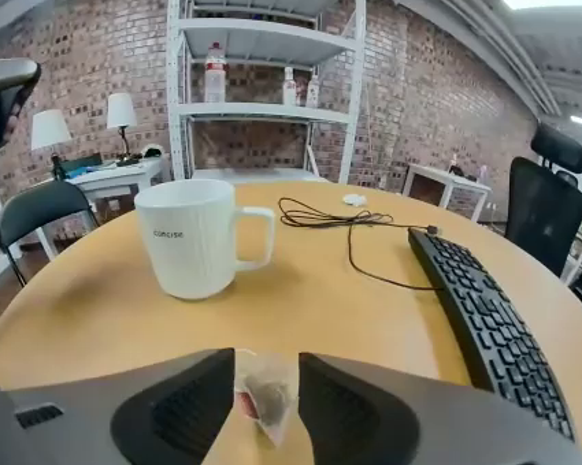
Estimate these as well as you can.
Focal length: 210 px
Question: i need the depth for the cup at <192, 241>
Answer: 0.15m

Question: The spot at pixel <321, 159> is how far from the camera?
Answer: 1.71m

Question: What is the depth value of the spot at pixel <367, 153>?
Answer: 1.79m

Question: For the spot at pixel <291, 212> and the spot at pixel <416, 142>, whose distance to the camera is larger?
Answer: the spot at pixel <416, 142>

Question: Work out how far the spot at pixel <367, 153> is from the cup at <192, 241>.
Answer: 1.95m

